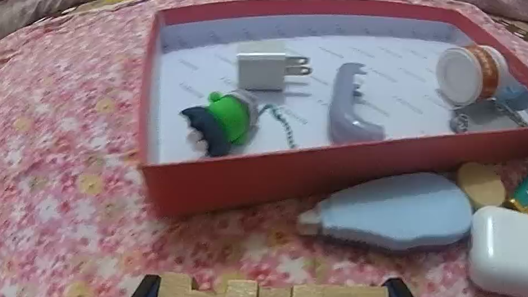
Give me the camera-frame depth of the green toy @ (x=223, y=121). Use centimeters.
15.9cm.
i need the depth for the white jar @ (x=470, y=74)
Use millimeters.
187mm.
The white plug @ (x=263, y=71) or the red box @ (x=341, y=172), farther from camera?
The white plug.
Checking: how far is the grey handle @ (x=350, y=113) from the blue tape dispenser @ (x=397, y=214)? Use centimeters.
5.9cm.
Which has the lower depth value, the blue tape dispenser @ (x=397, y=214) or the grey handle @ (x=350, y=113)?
The blue tape dispenser.
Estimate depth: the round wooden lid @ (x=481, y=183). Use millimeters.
154mm.
